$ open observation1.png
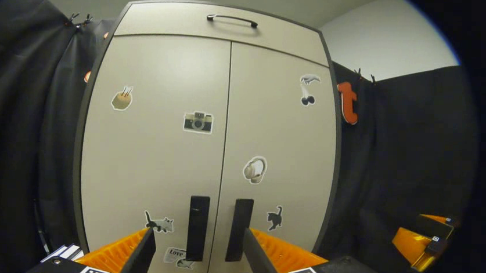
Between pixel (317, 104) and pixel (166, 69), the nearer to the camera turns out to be pixel (166, 69).
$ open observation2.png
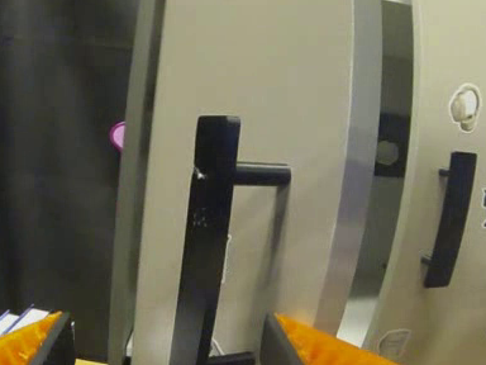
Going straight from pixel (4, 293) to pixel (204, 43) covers 73.0cm.
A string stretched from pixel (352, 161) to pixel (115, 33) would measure 64.5cm.
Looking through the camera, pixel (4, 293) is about 68.7cm away.
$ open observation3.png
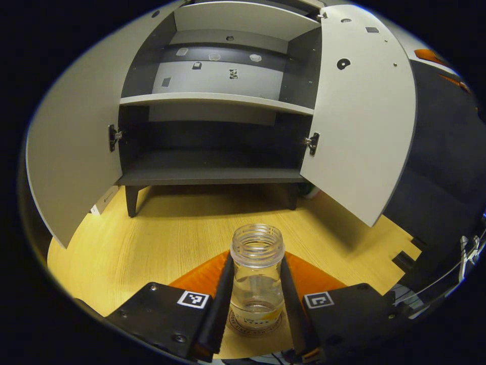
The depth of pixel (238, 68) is 46.6cm.
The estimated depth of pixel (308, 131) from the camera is 35.8cm.
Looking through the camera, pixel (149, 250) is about 26.8cm away.
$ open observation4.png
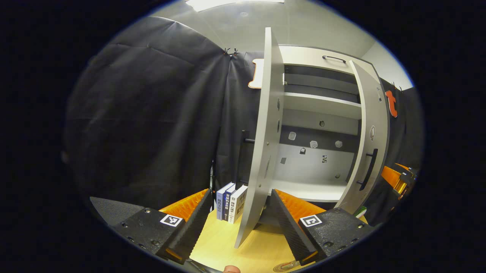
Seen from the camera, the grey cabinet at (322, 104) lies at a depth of 42.9cm.
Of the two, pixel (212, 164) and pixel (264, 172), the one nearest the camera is pixel (264, 172).
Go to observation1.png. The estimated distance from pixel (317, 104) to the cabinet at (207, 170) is 26.6cm.
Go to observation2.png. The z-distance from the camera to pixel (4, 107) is 63.5cm.
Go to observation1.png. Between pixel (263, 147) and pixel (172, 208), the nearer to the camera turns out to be pixel (172, 208).
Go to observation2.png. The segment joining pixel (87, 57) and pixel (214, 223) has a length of 63.0cm.
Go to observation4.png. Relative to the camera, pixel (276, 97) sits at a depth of 24.4cm.
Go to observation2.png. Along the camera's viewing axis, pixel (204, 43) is 24.0cm out.
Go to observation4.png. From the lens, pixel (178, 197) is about 54.7cm away.
